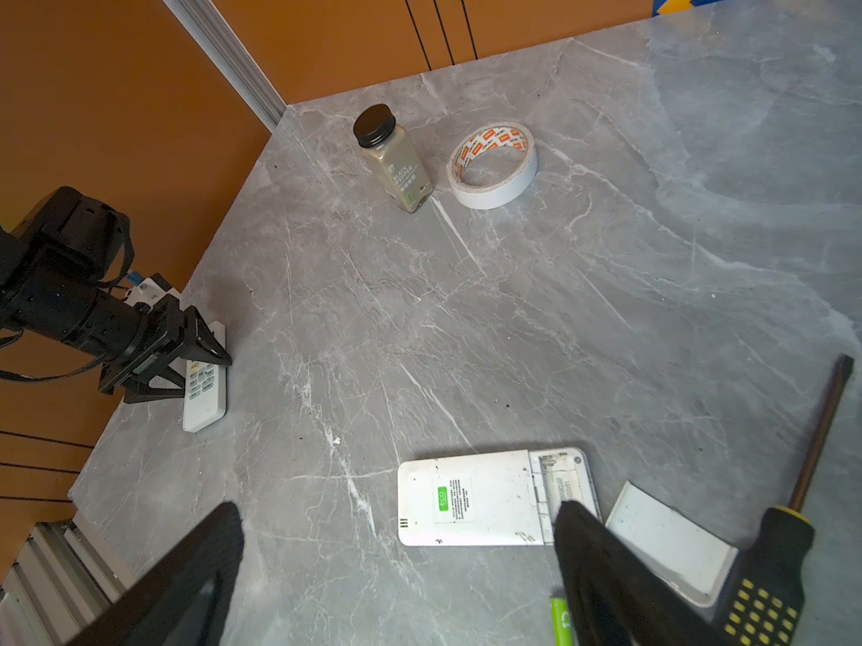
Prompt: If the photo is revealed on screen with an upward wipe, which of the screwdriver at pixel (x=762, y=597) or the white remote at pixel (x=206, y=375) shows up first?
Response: The screwdriver

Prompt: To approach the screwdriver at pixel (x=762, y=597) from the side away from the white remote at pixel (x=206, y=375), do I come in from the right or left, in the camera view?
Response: Right

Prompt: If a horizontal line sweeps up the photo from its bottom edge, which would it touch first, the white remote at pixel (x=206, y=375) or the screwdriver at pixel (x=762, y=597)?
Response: The screwdriver

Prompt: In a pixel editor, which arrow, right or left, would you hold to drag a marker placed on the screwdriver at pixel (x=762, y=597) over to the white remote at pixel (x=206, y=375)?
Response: Left

